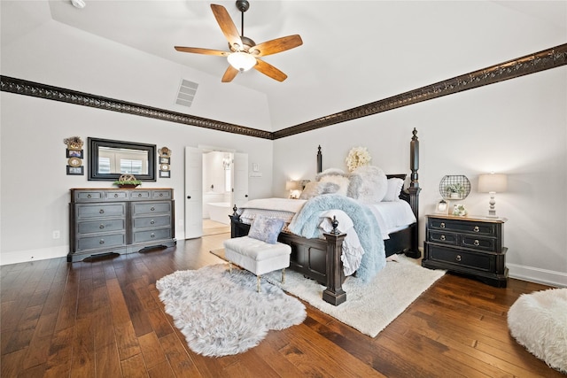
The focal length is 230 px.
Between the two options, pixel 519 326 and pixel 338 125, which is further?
pixel 338 125

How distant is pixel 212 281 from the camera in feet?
9.05

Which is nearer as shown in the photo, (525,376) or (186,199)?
(525,376)

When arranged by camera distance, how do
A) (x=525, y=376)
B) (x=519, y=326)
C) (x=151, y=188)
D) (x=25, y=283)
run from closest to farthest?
(x=525, y=376) → (x=519, y=326) → (x=25, y=283) → (x=151, y=188)

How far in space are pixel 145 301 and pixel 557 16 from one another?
16.8 ft

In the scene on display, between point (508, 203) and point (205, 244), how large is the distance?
4.88m

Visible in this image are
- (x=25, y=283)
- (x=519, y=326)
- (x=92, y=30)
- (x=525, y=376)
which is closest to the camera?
(x=525, y=376)

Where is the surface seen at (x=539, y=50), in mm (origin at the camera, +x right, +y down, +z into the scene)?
(3053, -1656, 2764)

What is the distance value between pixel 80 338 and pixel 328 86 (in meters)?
5.00

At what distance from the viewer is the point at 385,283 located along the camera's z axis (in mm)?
2701

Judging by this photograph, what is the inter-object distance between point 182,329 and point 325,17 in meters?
3.88

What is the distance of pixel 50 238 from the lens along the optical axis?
12.4 ft

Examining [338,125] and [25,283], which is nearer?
[25,283]

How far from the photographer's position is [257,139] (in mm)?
6578

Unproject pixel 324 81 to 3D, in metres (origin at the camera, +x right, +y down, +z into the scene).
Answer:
(0.82, -2.15, 4.62)

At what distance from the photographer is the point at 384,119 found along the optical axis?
4363 mm

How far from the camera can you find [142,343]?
5.54 feet

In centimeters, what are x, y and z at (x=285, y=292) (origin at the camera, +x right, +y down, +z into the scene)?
(2, 113, 253)

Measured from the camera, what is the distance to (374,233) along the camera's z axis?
255 centimetres

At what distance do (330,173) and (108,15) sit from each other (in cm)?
399

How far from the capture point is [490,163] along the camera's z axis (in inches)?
125

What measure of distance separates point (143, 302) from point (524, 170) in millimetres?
4649

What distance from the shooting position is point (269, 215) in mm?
3129
